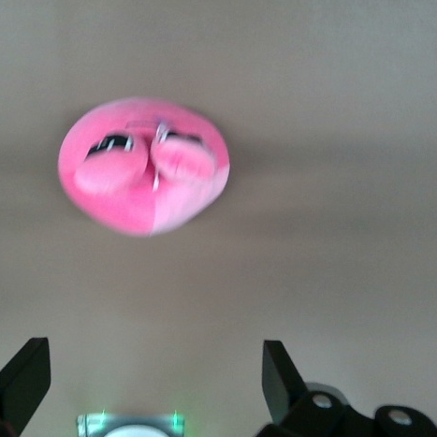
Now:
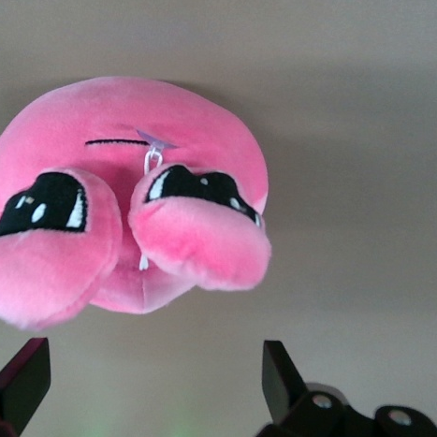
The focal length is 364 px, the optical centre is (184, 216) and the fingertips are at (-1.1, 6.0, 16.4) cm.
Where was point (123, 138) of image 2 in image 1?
[146, 120]
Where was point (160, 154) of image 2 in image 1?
[165, 126]
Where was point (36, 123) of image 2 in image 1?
[96, 118]
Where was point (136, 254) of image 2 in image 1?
[154, 179]
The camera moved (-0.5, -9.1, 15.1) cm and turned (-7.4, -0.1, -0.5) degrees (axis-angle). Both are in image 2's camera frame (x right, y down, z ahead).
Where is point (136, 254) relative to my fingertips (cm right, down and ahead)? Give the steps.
Same point in image 1: (154, 179)
Lens distortion: small
Corrected for the turn = (154, 179) rotated by (7.4, 0.1, 0.5) degrees = (155, 130)
Shift in y = 130 − 254 = -124 px
Pixels from centre = 130 − 216 = -86 px
Depth = (focal length × move down − pixels from centre × move ahead) / shift = (364 × (-9.1) − (-86) × 15.1) / (-124) = (-3312.4 − (-1298.6)) / (-124) = -2013.8 / (-124) = 16.2 cm
Right of the camera = (x − centre x) × depth / focal length = (136 − 184) × 16.2 / 364 = -2.1 cm
Down from the camera = (y − centre y) × depth / focal length = (254 − 216) × 16.2 / 364 = 1.7 cm
From the fingertips = (right, down, depth) − fingertips = (-2.1, 1.7, 16.2) − (-1.1, 6.0, 16.4) = (-1.0, -4.3, -0.2) cm
Between the fingers? no
